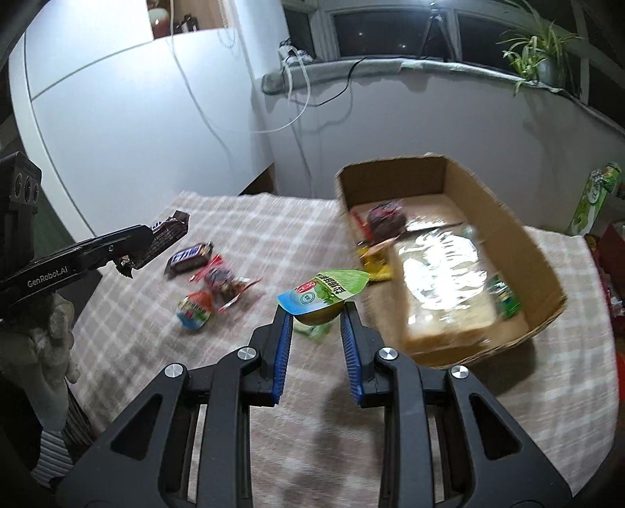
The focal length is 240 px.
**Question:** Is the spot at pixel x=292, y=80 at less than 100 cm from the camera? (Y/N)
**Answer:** Y.

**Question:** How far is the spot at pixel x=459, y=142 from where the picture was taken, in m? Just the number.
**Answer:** 0.520

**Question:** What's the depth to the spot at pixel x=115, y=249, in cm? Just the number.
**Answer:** 13.7

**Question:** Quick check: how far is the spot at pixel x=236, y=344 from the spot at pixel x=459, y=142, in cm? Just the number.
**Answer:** 67.5

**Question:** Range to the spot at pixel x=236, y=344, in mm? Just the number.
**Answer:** 213

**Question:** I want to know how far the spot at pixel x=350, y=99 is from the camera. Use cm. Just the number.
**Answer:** 57.0

